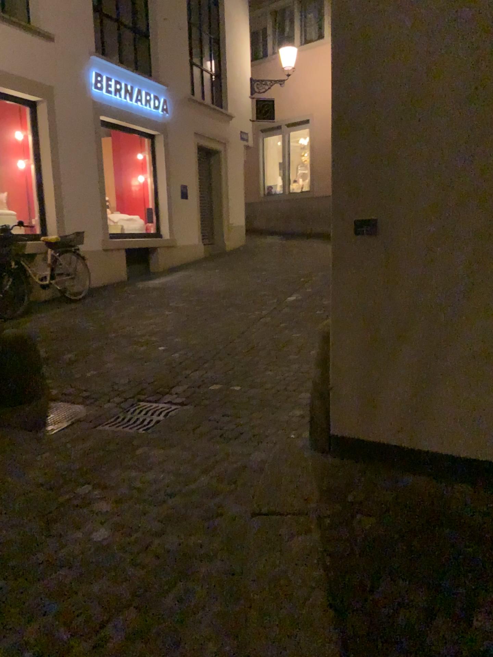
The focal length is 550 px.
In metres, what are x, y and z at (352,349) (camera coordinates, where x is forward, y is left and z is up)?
(2.68, -0.52, -0.14)

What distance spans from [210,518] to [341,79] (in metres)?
2.05

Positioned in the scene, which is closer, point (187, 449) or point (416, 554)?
point (416, 554)

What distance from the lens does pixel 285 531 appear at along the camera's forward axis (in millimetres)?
2207

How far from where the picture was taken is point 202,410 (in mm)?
3756

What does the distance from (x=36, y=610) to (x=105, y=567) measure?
0.95ft

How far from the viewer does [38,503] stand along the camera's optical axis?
104 inches

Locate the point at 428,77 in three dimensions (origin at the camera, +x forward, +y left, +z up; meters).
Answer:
(2.31, -0.78, 1.03)

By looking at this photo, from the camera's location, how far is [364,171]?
2504 mm

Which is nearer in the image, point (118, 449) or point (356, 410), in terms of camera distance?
point (356, 410)

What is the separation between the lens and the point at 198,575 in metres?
2.04

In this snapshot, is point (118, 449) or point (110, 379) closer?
point (118, 449)

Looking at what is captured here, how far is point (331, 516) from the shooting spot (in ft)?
7.45

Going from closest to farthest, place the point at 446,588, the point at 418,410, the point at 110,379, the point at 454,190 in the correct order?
the point at 446,588 < the point at 454,190 < the point at 418,410 < the point at 110,379

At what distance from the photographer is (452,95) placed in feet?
7.46

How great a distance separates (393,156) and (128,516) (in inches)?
78.8

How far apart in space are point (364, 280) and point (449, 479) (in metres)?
0.99

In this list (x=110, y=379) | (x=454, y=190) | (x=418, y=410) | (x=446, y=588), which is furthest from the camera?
(x=110, y=379)

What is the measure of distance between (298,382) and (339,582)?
237 centimetres

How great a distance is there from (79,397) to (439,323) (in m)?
2.79

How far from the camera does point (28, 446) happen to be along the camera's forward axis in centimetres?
335

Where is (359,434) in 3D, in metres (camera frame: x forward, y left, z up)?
(2.72, -0.57, -0.56)

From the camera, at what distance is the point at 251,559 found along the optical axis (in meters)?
2.06
